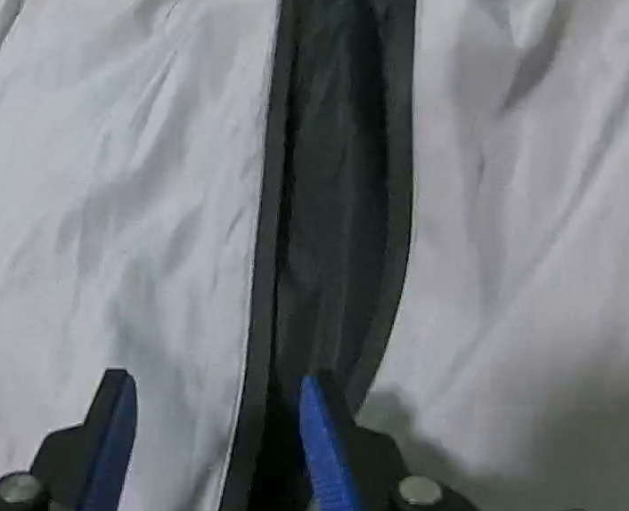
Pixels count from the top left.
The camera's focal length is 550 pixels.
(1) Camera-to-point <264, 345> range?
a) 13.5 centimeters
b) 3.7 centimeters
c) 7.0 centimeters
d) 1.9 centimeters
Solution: a) 13.5 centimeters
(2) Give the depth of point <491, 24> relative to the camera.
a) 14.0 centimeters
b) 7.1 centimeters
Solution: a) 14.0 centimeters
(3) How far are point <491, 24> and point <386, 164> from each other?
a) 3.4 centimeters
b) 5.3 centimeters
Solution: b) 5.3 centimeters
